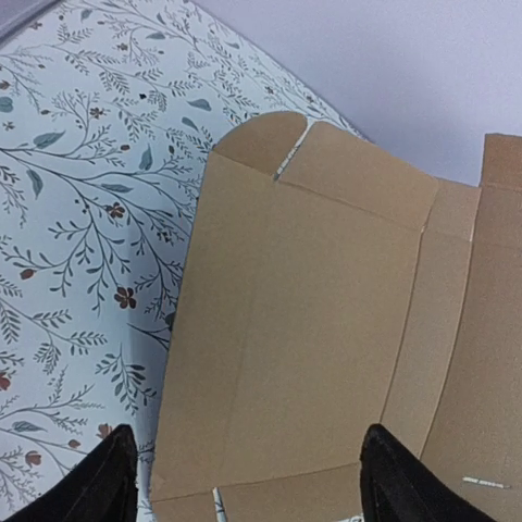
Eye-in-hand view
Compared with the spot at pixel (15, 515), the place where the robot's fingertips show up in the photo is higher.
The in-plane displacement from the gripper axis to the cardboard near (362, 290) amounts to 10.0 cm right and 7.6 cm down.
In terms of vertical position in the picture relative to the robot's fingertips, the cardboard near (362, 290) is further up.
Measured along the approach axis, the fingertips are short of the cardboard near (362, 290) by 21.5 cm.
